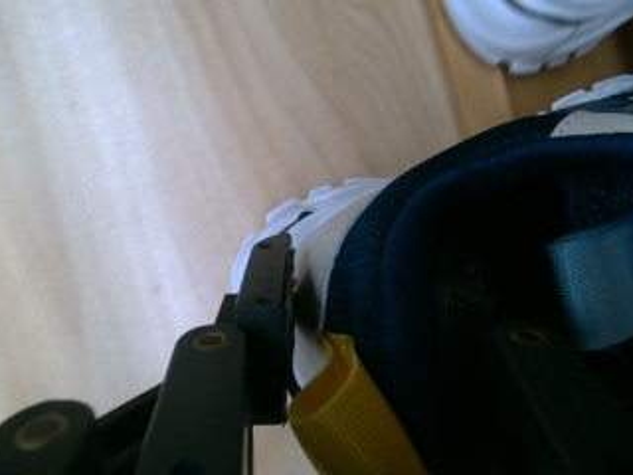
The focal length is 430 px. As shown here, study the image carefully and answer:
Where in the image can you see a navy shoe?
(523, 198)

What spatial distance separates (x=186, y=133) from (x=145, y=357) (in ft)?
0.319

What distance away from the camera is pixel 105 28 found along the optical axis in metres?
0.170

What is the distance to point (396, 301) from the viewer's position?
0.073 metres

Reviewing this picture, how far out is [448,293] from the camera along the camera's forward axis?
7.7 cm

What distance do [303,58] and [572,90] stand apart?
11.8cm

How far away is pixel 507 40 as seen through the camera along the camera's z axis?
158 mm

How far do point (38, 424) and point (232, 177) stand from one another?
13.5 centimetres

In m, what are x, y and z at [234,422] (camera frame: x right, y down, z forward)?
(-0.010, 0.023, 0.053)

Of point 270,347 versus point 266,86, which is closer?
point 270,347

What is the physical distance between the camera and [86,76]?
171 millimetres

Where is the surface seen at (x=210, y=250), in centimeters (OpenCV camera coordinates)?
(-4.5, 0.5, 18.1)

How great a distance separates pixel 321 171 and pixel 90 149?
0.314ft

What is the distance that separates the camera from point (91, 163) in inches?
6.84

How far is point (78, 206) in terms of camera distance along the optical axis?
0.175m

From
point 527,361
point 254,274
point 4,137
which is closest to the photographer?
point 527,361

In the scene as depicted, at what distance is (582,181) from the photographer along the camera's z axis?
8.3cm

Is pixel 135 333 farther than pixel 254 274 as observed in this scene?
Yes
